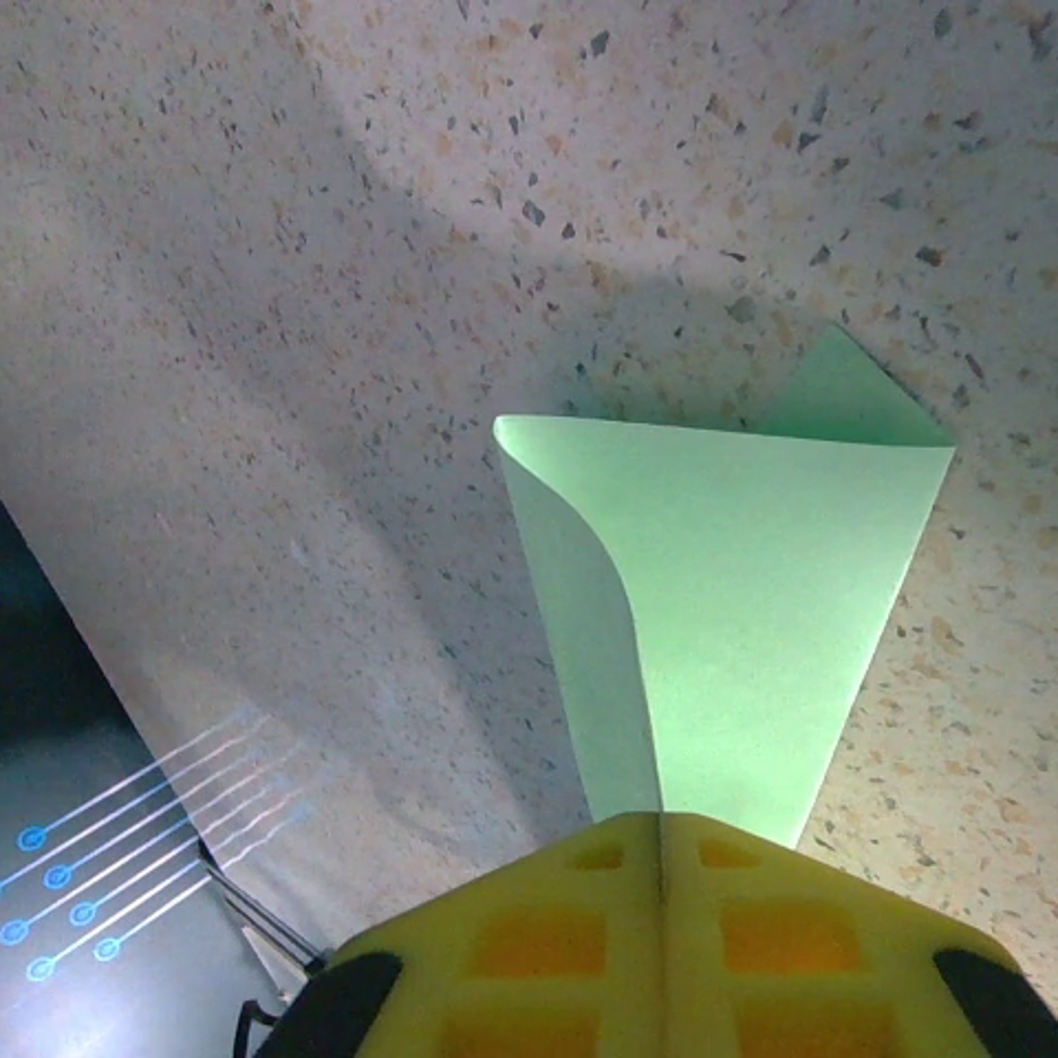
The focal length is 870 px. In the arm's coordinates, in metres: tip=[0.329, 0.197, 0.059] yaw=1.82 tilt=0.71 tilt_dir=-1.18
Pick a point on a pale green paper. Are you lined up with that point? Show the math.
Pale green paper: at (719, 571)
Spot straight below the gripper: (874, 646)
Error right in the picture ≈ -0.019 m
Error up in the picture ≈ 0.011 m
Picture right, in the arm's axes = (cos(yaw), sin(yaw)) = (cos(1.82), sin(1.82)) = (-0.247, 0.969)
Picture up, in the arm's axes = (-sin(yaw), cos(yaw)) = (-0.969, -0.247)
Move = error right × picture right + error up × picture up = -0.019 × (-0.247, 0.969) + 0.011 × (-0.969, -0.247) = (-0.006, -0.021) m
Goal = tip + move = (0.329, 0.197) + (-0.006, -0.021) = (0.323, 0.176) m
Length of the move = √((-0.006)² + (-0.021)²) = 0.022 m
Lined up (within 0.02 m)? 0.022 ≥ 0.02, so no
